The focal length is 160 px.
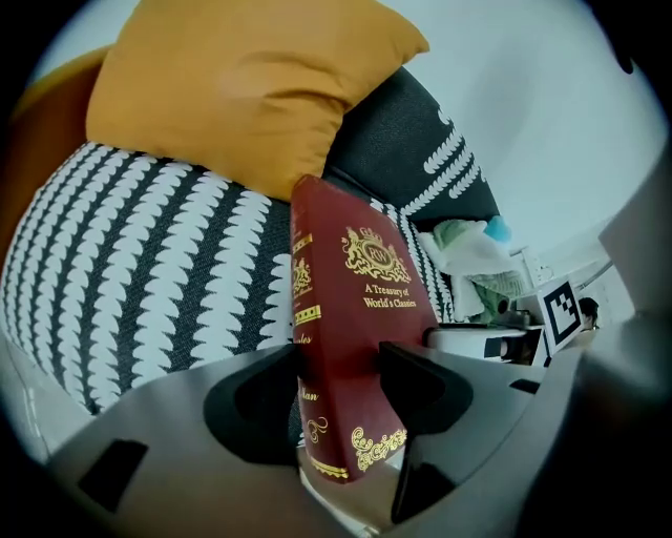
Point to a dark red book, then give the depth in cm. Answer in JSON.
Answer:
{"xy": [352, 316], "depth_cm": 10.3}

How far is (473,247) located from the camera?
0.426 m

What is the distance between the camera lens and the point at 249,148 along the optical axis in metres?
0.144

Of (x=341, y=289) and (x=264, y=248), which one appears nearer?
(x=341, y=289)

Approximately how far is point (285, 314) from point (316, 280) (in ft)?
0.344

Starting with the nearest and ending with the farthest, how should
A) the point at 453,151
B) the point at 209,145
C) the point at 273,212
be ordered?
1. the point at 209,145
2. the point at 273,212
3. the point at 453,151

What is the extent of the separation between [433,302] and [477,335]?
296 millimetres

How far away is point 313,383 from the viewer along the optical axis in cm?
7.8

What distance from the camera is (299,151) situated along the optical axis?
0.167 m

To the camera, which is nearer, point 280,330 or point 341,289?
point 341,289

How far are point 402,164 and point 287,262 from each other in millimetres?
374

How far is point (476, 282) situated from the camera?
41.0 centimetres

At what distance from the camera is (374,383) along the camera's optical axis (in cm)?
8.7

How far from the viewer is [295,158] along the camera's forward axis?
0.559 feet

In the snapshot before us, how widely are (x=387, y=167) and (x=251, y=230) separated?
0.359 meters

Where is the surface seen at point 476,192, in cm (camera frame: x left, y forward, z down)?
(-45.7, 39.5, -24.8)

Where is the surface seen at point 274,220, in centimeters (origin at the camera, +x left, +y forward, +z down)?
(8.9, 21.0, -6.7)

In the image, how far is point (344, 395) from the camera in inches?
2.97

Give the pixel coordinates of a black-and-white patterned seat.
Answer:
(138, 274)

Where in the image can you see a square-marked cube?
(562, 308)

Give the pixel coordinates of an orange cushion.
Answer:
[253,85]
